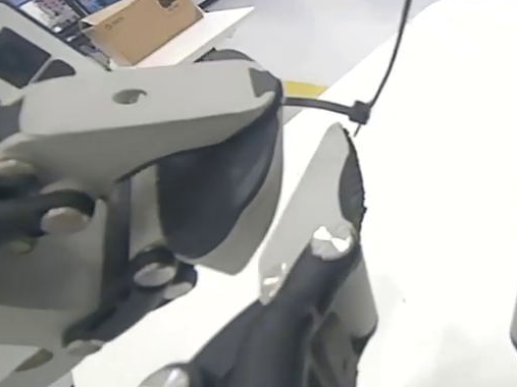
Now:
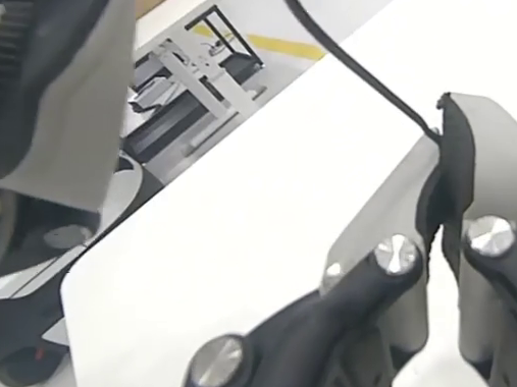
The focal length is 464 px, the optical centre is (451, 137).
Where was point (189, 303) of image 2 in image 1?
[194, 333]
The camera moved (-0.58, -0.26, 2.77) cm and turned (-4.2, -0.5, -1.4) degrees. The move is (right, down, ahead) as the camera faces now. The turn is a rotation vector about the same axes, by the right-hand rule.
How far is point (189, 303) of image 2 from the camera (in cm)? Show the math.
Same point in image 1: (194, 333)
Lens distortion: too large to triangulate
Depth by eye ~ 33.7 cm
